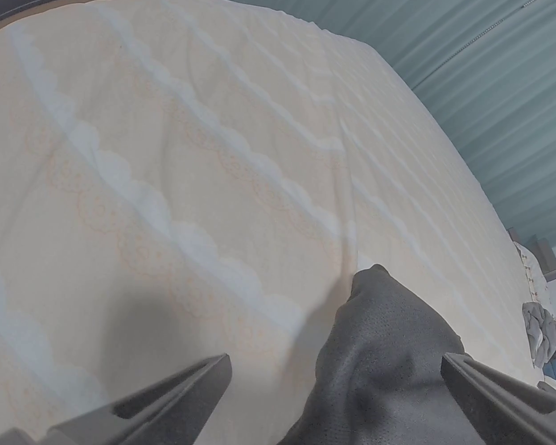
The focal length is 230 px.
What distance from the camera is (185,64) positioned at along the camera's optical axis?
164 mm

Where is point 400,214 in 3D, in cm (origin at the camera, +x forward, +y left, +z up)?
(23.0, -13.3, 1.1)

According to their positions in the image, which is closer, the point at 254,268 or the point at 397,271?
the point at 254,268

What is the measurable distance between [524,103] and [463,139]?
0.456m

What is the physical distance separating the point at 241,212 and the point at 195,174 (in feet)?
0.105

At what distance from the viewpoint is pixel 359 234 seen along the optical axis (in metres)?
0.174

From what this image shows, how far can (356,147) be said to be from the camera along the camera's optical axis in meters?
0.246

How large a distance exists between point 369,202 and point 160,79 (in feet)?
0.637

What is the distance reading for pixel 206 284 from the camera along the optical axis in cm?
10.1

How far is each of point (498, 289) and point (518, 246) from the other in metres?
1.235

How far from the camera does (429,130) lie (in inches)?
25.35

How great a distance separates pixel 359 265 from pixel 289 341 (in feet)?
0.270

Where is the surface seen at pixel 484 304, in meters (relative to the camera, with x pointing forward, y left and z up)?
(0.275, -0.345, -0.134)

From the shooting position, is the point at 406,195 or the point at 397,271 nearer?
the point at 397,271

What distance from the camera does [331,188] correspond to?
0.594 feet

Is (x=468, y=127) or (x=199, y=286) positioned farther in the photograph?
(x=468, y=127)

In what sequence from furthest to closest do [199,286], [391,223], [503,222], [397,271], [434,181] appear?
[503,222], [434,181], [391,223], [397,271], [199,286]

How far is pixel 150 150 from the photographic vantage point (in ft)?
0.387

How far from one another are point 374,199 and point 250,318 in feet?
0.551

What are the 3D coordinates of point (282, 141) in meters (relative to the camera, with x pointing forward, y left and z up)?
(0.177, -0.002, 0.062)

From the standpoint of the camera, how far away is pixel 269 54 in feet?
0.820

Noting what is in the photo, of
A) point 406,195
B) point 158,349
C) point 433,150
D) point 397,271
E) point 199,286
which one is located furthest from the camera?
point 433,150

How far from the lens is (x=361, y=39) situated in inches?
44.90
